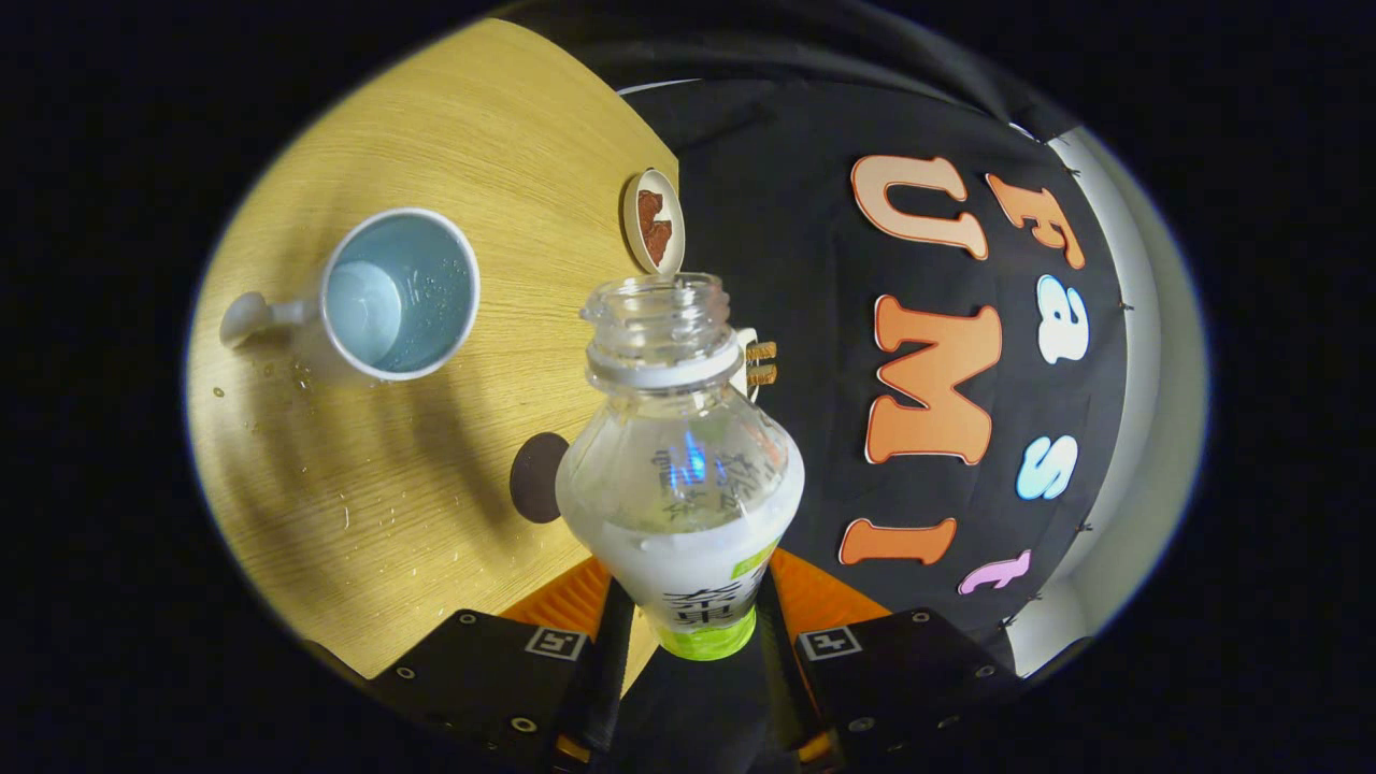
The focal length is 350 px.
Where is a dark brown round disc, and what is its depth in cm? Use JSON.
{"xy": [542, 449], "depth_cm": 32.5}
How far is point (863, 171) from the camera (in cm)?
54.4
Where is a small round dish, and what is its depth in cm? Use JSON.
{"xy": [647, 181], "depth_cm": 48.7}
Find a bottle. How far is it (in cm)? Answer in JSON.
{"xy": [681, 469], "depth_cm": 7.3}
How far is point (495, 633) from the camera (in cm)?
6.0
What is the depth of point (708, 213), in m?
0.65
